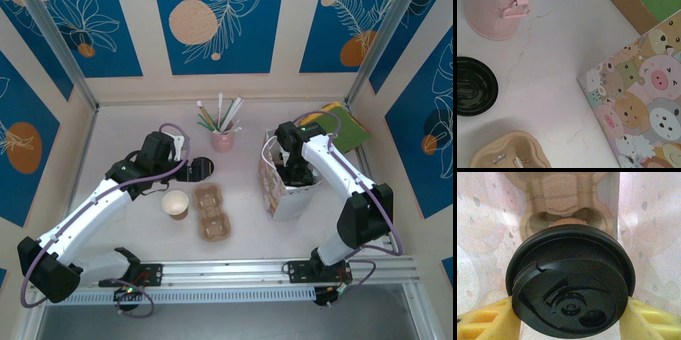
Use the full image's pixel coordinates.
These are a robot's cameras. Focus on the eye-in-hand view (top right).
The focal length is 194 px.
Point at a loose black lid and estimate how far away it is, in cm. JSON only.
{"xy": [465, 85], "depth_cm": 29.1}
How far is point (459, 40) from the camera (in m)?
0.312
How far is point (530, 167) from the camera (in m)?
0.296
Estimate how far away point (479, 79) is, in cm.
30.3
